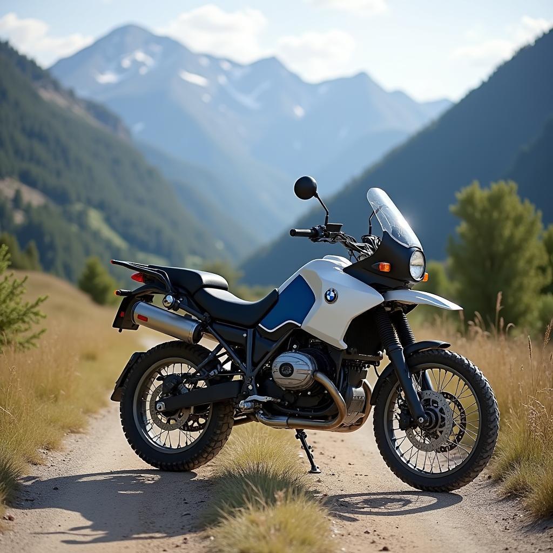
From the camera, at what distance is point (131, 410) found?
6.40 m

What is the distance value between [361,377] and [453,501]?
1.14m

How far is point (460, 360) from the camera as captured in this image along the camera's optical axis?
5.46 metres

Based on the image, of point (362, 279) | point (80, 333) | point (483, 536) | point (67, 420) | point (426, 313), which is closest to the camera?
point (483, 536)

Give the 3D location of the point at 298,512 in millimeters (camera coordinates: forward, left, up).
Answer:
(4273, -127, -1366)

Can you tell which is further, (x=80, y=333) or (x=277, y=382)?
(x=80, y=333)

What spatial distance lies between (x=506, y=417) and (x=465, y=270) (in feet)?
55.7

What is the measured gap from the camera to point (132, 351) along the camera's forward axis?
1731 cm

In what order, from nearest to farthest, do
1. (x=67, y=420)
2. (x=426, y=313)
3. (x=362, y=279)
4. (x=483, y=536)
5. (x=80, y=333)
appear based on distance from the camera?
1. (x=483, y=536)
2. (x=362, y=279)
3. (x=67, y=420)
4. (x=80, y=333)
5. (x=426, y=313)

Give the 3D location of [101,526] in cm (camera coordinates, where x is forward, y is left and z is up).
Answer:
(477, 113, -162)

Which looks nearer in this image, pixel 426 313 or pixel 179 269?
pixel 179 269

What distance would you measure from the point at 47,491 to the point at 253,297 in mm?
67899

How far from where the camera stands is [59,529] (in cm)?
468

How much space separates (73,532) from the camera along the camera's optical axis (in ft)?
15.2

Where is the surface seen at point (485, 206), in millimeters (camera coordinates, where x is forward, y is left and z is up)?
(23484, -6663, 2227)

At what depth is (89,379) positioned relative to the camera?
11.2 meters

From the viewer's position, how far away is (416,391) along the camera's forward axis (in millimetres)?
5480

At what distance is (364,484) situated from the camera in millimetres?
6059

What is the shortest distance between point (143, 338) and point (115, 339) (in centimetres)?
906

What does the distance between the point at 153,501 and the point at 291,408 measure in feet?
4.05

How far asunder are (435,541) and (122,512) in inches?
83.0

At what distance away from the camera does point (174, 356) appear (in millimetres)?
6359

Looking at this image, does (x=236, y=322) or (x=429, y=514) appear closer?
(x=429, y=514)
